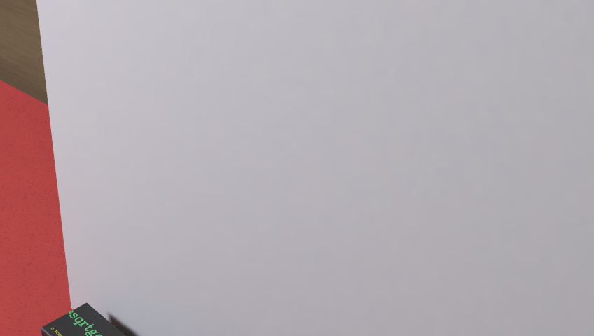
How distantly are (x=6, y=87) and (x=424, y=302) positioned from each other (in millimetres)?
812

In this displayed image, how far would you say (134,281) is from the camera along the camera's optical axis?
0.69 m

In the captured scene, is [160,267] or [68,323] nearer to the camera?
[160,267]

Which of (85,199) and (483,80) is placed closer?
(483,80)

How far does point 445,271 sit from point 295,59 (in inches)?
5.98

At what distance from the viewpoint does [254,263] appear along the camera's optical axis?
587 mm

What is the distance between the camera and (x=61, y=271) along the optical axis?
32.26 inches

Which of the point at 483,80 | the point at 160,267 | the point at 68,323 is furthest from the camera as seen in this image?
the point at 68,323

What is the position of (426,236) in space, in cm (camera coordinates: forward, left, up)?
(48.2, -7.5, -4.0)

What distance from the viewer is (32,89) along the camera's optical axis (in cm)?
241.2

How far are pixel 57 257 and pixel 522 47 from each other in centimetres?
58.2

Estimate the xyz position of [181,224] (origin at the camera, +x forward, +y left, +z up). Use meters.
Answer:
(0.619, 0.086, -0.042)

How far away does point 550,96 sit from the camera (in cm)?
39.9

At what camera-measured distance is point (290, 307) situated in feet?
1.91

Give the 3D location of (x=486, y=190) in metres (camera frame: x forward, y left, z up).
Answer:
(0.443, -0.101, -0.012)

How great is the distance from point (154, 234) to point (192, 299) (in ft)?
0.20

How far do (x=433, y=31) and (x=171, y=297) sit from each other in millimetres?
346

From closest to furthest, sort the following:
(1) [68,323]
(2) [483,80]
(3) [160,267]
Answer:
(2) [483,80], (3) [160,267], (1) [68,323]

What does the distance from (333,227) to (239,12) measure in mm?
146

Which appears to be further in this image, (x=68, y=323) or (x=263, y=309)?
(x=68, y=323)

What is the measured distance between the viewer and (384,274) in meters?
0.51

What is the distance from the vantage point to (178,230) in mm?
625

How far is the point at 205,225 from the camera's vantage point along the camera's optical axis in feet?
1.98
